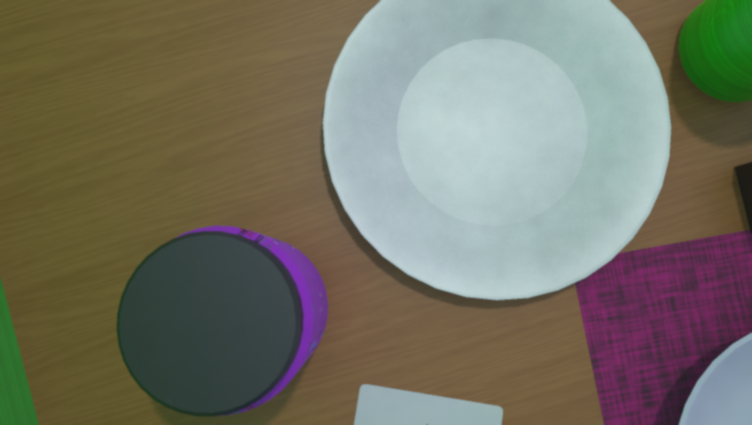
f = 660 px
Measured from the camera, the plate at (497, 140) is 40.1 centimetres away.
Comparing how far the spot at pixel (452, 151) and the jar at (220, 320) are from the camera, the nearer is the jar at (220, 320).
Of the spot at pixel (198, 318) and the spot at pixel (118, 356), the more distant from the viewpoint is the spot at pixel (118, 356).
